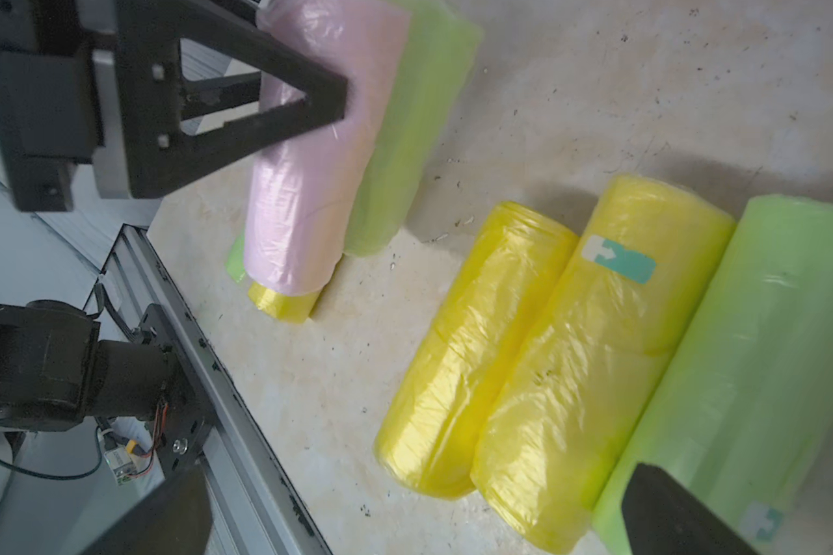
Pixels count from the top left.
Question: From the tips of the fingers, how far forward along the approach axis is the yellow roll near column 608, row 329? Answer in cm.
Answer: 6.7 centimetres

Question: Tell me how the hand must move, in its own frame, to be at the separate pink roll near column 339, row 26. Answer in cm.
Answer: 3.0 centimetres left / 7.8 centimetres up / 10.5 centimetres forward

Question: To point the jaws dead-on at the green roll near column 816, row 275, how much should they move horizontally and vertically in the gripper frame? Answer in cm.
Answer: 11.8 centimetres right / 1.7 centimetres up

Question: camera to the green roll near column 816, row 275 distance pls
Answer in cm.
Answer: 13.1 centimetres

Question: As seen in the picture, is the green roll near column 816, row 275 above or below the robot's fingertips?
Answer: above

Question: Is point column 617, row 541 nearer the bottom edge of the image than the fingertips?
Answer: yes

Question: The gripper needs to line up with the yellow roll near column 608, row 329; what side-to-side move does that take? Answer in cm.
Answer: 6.8 centimetres right

